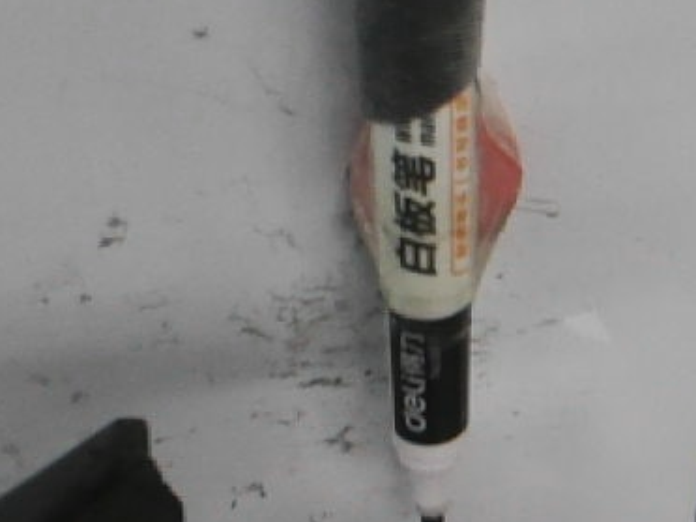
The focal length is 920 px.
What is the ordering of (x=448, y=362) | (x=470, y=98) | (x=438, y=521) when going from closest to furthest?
(x=470, y=98)
(x=448, y=362)
(x=438, y=521)

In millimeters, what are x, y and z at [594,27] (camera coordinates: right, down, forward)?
(41, -39, 151)

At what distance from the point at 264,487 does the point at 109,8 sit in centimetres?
10.7

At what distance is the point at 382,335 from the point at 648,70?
7.2cm

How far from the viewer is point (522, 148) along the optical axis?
0.16 meters

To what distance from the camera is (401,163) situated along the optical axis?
136 millimetres

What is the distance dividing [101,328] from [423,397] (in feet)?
0.22

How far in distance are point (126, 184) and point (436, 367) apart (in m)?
0.06

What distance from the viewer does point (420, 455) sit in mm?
165

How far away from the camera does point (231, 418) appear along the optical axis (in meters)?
0.20

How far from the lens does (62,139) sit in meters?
0.16

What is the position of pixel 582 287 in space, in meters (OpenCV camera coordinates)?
(0.046, 0.005, 0.177)

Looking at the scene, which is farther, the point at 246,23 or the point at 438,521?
the point at 438,521

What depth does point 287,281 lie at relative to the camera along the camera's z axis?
0.580 feet

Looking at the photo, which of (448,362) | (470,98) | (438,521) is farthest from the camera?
(438,521)

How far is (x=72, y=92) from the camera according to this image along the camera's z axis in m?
0.16

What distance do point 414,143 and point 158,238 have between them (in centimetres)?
6.0

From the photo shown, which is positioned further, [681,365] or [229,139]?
[681,365]

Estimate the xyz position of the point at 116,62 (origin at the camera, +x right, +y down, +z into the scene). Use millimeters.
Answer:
(-37, -32, 155)

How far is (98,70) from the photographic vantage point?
15.6cm

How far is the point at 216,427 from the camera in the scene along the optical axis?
19.6cm

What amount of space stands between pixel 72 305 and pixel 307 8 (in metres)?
0.07
